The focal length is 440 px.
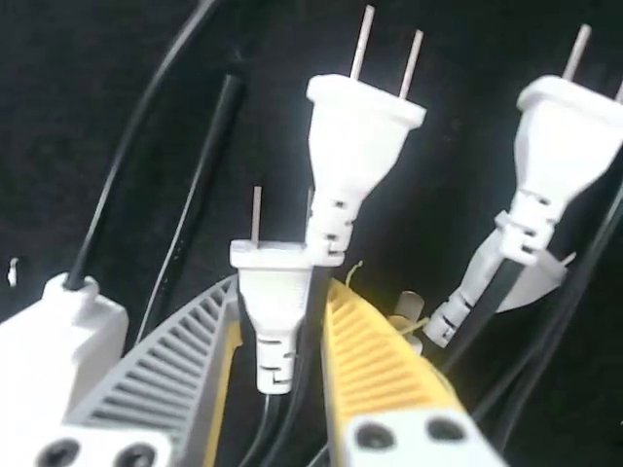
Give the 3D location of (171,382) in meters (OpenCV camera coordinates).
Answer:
(-0.025, 0.030, 0.087)

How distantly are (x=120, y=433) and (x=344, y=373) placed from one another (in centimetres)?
4.4

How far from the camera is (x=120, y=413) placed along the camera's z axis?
0.262 feet

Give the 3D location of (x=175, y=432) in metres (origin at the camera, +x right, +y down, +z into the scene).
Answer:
(-0.022, 0.036, 0.078)

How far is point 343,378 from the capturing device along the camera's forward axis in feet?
0.30

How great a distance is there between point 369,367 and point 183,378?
38 mm

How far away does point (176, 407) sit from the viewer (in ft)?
0.27

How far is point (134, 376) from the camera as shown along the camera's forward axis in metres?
0.09

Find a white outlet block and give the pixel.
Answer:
[54, 332]

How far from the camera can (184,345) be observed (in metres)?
0.09

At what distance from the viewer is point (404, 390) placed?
0.09 meters

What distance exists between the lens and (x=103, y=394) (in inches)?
3.23

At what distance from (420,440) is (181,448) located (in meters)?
0.04

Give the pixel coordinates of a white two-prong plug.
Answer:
[268,293]

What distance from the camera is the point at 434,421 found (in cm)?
7.8
